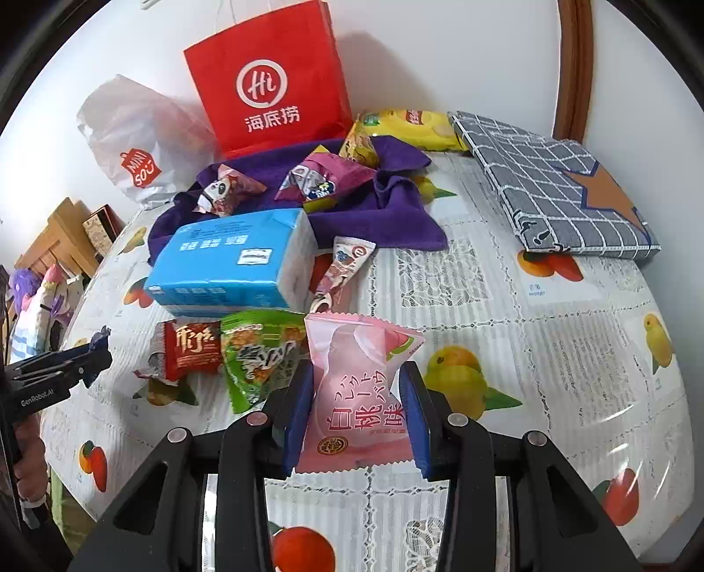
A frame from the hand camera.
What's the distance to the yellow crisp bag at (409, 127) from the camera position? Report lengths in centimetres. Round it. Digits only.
36
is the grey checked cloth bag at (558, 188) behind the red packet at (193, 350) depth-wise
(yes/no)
yes
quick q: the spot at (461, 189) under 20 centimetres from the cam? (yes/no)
no
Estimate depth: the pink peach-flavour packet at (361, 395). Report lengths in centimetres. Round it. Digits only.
9
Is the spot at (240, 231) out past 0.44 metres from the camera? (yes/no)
no
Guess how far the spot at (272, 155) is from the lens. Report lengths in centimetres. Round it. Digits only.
38
